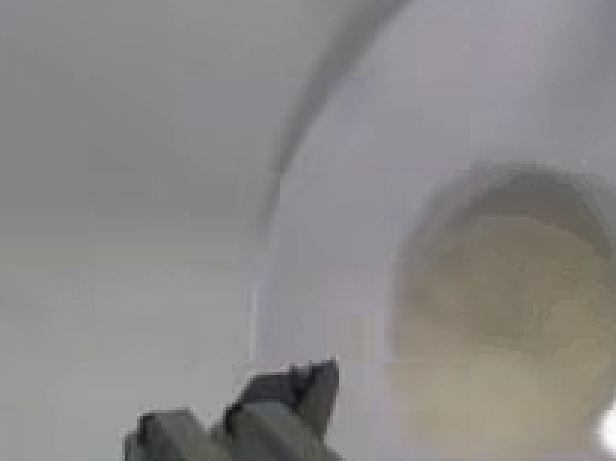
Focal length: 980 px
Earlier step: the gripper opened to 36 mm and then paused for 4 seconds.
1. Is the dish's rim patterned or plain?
Plain, with no visible pattern
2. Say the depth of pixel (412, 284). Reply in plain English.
Its depth is about 33.8 cm.
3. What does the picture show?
A blurry close-up shows dark gripper tips near a pale round dish with something yellowish-beige in its middle, on a light grey surface.
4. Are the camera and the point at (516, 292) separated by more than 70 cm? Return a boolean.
false
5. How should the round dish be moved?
Keep it level and move slowly
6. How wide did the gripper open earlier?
36 mm
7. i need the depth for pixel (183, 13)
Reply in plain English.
I'd estimate 35.8 cm.
